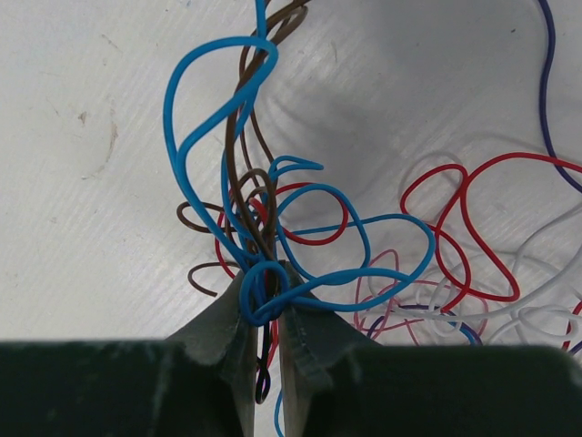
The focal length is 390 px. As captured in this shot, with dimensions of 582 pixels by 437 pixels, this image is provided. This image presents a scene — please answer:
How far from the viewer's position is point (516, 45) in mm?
138

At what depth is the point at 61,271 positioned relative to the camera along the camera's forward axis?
21.3 cm

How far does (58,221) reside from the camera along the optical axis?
0.653 feet

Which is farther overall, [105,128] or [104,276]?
[104,276]

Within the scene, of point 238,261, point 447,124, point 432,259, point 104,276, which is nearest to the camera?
point 238,261

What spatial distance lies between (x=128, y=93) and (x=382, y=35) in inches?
4.17

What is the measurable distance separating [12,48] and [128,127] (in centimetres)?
6.1

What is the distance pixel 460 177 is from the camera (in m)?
0.16

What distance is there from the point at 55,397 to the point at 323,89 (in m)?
0.14

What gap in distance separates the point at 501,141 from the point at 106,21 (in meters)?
0.16

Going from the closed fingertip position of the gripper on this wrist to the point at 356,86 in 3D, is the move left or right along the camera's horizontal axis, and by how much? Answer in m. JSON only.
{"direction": "right", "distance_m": 0.033}

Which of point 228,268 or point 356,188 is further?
point 228,268

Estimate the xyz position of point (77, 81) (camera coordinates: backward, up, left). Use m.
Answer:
(-0.167, 0.060, 0.094)

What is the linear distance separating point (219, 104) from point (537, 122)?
0.12 metres

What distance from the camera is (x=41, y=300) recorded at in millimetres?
225

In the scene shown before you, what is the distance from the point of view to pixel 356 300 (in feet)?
0.61

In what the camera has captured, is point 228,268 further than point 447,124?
Yes

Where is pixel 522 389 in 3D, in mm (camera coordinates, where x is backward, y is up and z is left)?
(-31, -13, -18)

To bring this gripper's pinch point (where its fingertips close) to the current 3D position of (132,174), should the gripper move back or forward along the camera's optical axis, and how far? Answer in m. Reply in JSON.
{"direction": "forward", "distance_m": 0.032}

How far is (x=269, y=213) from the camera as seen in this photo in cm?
12.8

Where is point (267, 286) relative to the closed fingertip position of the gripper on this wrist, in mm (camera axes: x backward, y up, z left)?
(30, -1, -2)

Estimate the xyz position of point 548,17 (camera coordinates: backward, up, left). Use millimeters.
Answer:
(-133, 66, -85)

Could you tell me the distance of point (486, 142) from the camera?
15.1 centimetres

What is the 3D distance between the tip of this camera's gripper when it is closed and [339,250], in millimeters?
43

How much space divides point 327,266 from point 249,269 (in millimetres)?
72

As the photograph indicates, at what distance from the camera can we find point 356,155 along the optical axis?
0.16 m

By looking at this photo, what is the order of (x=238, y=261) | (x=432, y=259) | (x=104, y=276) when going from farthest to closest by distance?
(x=104, y=276), (x=432, y=259), (x=238, y=261)
